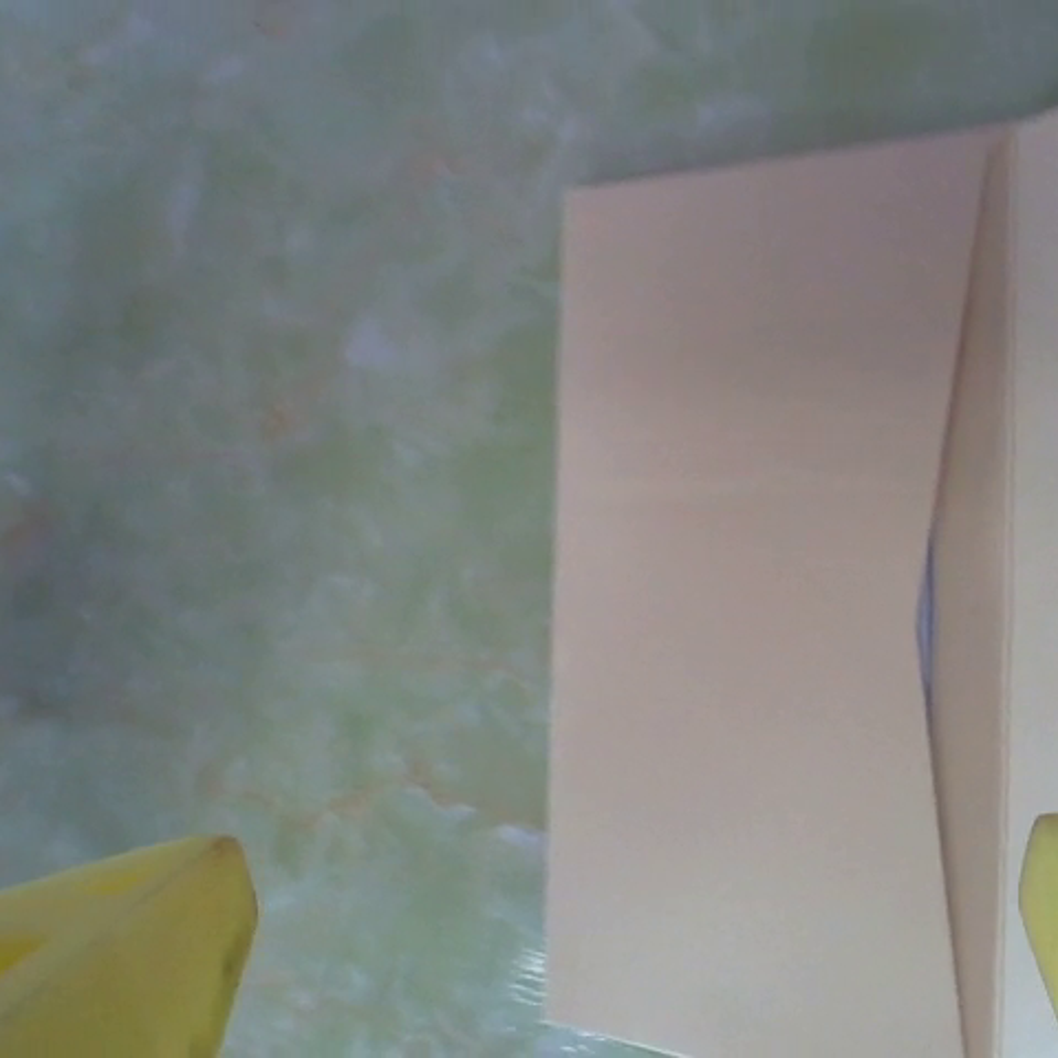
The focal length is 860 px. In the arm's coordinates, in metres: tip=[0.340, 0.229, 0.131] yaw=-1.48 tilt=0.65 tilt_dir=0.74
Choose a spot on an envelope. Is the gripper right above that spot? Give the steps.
Envelope: at (856, 362)
Spot straight below the gripper: (846, 715)
Offset right in the image: about 0.006 m
Offset up in the image: about 0.082 m
Image right, in the arm's axes = (cos(yaw), sin(yaw)) = (cos(-1.48), sin(-1.48)) = (0.091, -0.996)
Image up, in the arm's axes = (-sin(yaw), cos(yaw)) = (0.996, 0.091)
Move = offset right * image right + offset up * image up = 0.006 * (0.091, -0.996) + 0.082 * (0.996, 0.091) = (0.082, 0.001) m
New position = tip + move = (0.340, 0.229) + (0.082, 0.001) = (0.422, 0.230) m
Length of the move = sqrt(0.082^2 + 0.001^2) = 0.082 m
Lined up (within 0.02 m)? 0.082 >= 0.02, so no
